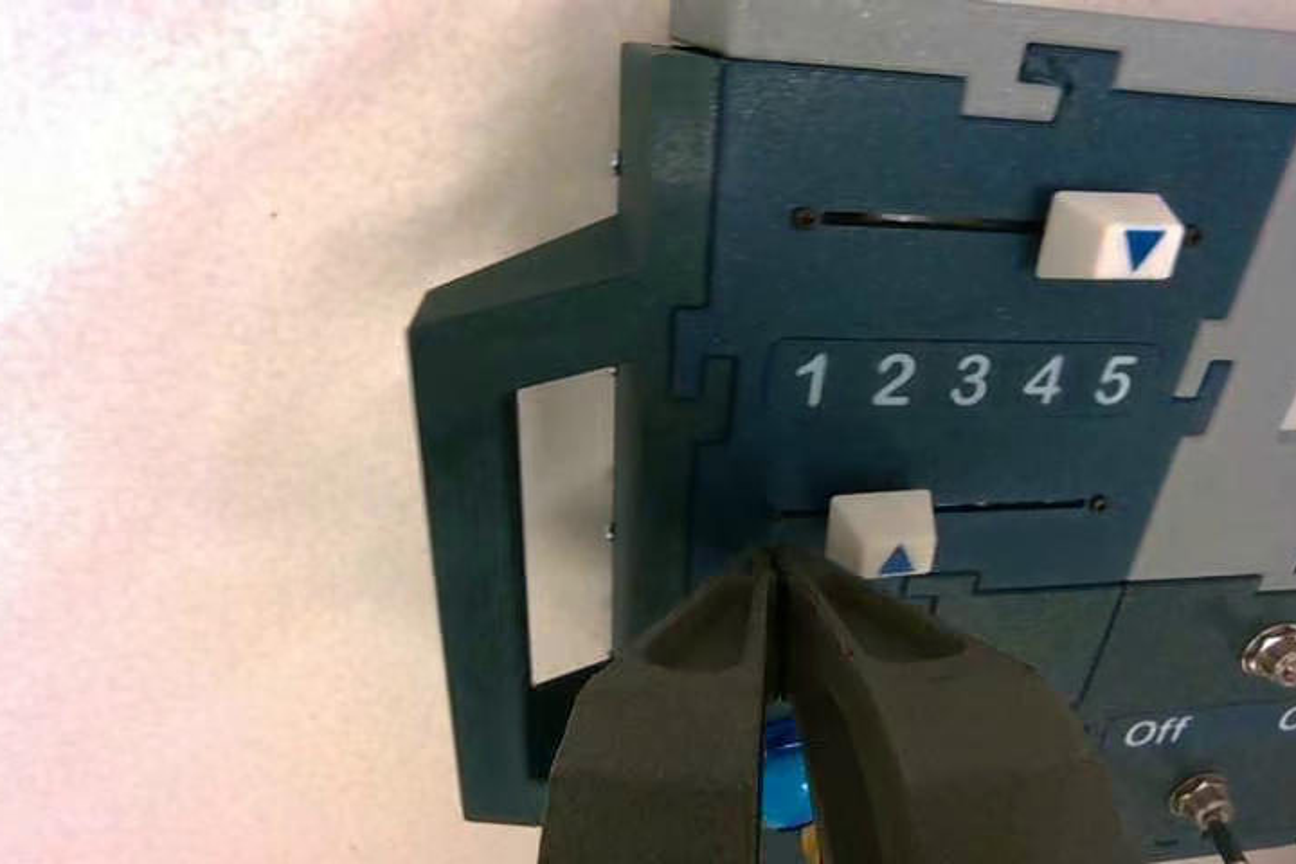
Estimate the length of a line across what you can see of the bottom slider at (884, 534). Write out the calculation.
Actual size: about 2.0 cm
Endpoints: (827, 538), (937, 531)
Apparent size = sqrt((937 - 827)^2 + (538 - 531)^2) = 110 px
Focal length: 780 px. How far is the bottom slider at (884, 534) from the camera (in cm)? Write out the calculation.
Depth = focal length * actual size / apparent size = 780 * 2.0 / 110 = 14.2 cm
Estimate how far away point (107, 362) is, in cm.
19.9
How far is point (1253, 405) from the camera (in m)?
0.157
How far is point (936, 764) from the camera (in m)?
0.070
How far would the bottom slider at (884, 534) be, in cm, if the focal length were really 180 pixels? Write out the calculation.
Depth = focal length * actual size / apparent size = 180 * 2.0 / 110 = 3.3 cm
